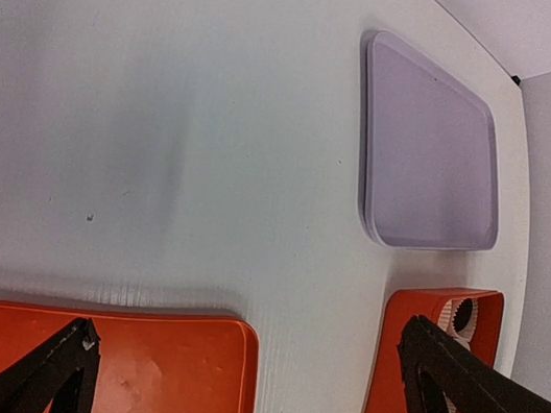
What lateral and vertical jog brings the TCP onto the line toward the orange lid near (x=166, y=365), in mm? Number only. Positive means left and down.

(53, 116)

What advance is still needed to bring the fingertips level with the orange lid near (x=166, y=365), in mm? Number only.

61

